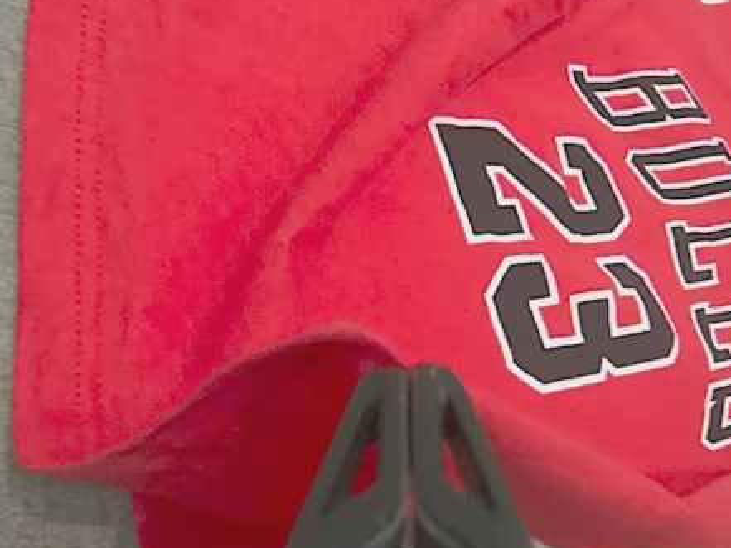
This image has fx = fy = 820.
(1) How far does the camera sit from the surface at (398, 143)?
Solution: It's 0.243 meters away.
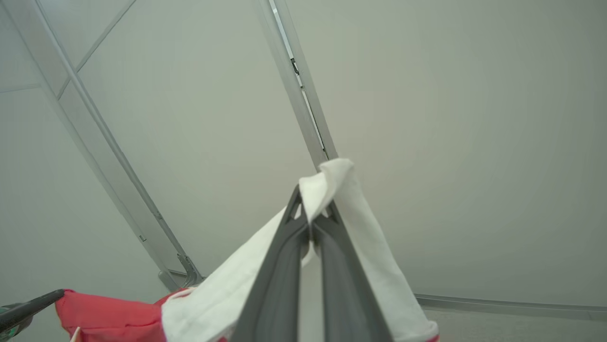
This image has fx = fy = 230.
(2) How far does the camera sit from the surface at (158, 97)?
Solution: It's 0.837 meters away.
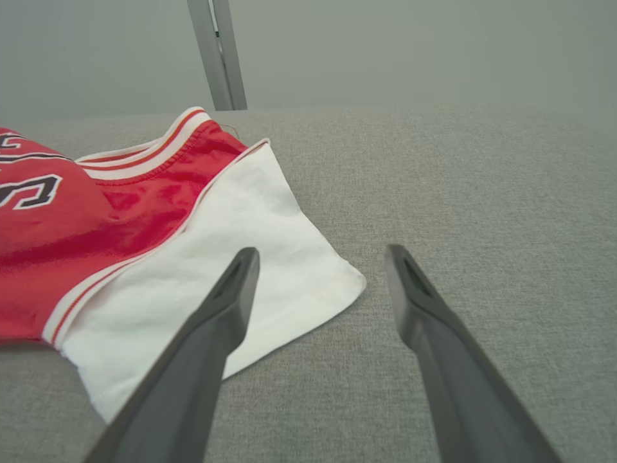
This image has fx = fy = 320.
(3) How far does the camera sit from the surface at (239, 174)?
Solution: It's 0.197 meters away.
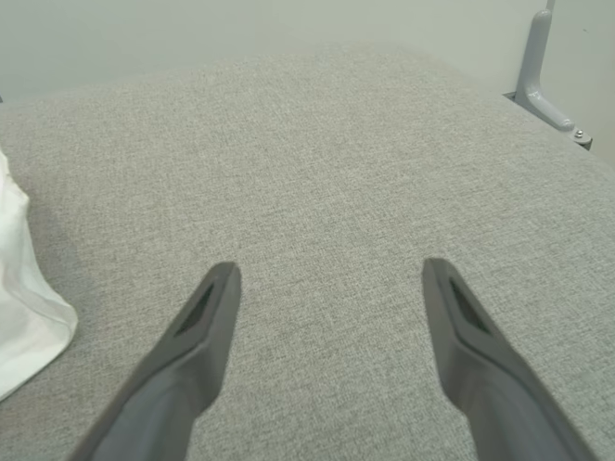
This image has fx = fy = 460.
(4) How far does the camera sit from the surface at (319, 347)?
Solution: It's 0.187 meters away.
